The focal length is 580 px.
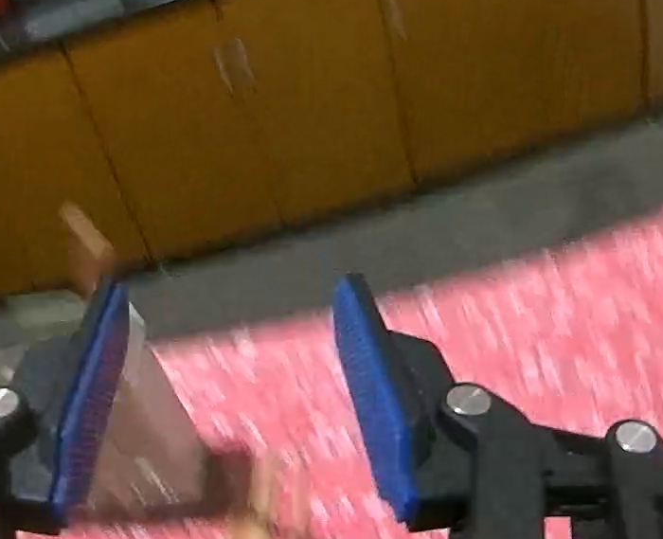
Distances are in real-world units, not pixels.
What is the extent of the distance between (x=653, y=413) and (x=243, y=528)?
0.261m

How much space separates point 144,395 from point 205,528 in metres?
0.114

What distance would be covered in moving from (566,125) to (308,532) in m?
1.528

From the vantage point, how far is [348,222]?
5.403 ft

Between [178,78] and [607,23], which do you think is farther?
[607,23]

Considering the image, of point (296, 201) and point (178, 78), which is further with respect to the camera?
point (296, 201)

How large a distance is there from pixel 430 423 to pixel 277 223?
59.10 inches

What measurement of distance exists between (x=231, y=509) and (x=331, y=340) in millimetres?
153

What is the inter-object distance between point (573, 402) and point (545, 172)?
4.523 feet

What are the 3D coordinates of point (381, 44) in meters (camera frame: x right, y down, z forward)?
(0.130, -0.531, 1.324)

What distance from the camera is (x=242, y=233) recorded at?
1.574m

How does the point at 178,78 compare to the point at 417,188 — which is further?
the point at 417,188

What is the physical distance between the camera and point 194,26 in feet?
3.971

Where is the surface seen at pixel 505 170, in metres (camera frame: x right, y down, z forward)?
(0.523, -0.276, 1.668)

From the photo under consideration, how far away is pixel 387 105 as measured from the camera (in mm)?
1423

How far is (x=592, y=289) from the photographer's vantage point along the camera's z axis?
16.67 inches

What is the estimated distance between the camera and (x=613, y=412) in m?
0.338

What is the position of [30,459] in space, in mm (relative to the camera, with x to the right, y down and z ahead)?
(-42, 30, 74)

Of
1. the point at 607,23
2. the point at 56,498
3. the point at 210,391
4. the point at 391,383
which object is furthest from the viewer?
the point at 607,23

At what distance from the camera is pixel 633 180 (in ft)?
4.856

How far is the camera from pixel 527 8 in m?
1.331

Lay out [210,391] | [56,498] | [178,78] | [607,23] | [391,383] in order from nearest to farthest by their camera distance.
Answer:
[56,498], [391,383], [210,391], [178,78], [607,23]

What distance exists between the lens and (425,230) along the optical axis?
154.4 cm
